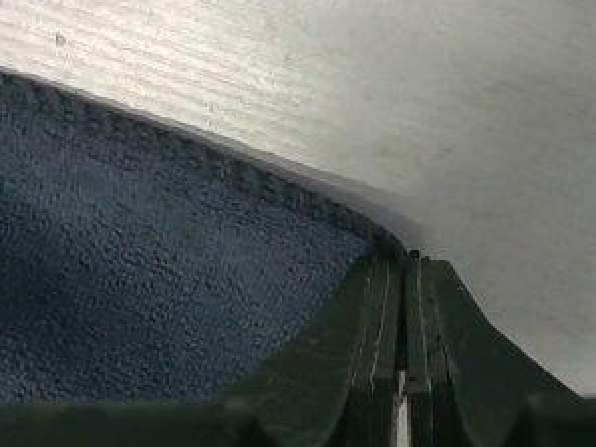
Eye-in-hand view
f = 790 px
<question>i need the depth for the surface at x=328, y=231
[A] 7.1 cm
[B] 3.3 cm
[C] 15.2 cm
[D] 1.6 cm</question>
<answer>C</answer>
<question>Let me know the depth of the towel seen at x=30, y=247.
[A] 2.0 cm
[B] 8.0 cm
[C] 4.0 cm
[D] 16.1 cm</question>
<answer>D</answer>
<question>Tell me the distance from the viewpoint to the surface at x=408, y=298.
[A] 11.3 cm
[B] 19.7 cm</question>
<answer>A</answer>
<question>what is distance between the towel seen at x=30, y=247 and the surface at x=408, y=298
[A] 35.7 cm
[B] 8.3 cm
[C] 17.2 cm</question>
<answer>B</answer>
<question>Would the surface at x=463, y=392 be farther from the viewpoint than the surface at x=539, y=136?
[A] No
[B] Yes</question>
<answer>A</answer>
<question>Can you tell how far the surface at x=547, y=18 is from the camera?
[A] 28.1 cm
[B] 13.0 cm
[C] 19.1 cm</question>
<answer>B</answer>
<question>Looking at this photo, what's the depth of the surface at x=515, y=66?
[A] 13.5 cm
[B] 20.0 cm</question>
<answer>A</answer>
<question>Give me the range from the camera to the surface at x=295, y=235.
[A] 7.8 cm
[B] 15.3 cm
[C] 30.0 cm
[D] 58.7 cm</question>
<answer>B</answer>
